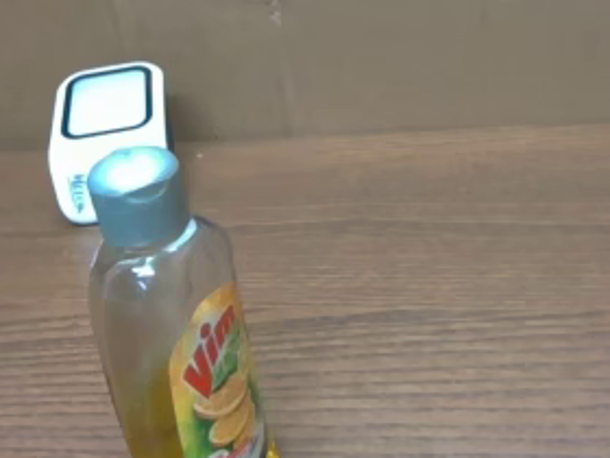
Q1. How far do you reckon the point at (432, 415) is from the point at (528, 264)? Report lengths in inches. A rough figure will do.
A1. approximately 5 in

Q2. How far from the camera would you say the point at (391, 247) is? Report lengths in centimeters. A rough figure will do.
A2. approximately 47 cm

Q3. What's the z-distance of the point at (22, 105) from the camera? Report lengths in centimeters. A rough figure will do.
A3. approximately 71 cm

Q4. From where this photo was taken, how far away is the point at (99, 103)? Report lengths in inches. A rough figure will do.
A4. approximately 22 in

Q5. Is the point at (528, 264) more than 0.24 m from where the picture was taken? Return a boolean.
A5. true

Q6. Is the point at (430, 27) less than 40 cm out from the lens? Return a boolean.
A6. false

